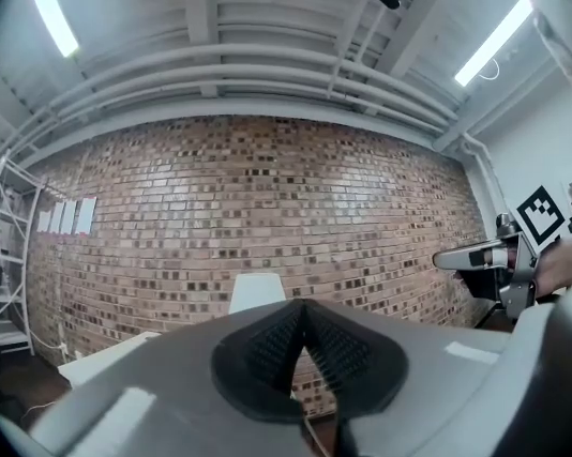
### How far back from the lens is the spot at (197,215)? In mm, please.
956mm

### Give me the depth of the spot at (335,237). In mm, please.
1033mm

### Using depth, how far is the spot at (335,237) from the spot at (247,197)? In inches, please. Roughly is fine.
25in

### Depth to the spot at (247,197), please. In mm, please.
1027mm

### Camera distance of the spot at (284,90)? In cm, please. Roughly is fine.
142cm

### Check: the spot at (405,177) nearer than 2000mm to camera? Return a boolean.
true

